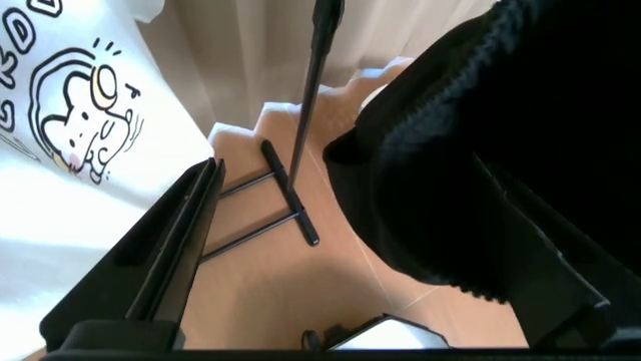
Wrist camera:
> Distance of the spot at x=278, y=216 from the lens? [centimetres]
Roughly 114.9 centimeters
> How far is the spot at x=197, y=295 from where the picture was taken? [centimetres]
Roughly 102.6 centimeters
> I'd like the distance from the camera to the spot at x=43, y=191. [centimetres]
Roughly 28.4 centimeters
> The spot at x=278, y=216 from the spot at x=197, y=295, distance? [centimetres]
Roughly 36.0 centimeters
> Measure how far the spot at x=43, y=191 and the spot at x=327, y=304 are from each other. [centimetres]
Roughly 92.0 centimeters
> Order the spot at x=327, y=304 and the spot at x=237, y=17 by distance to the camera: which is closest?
The spot at x=237, y=17
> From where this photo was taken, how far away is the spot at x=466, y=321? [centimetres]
Roughly 110.6 centimeters
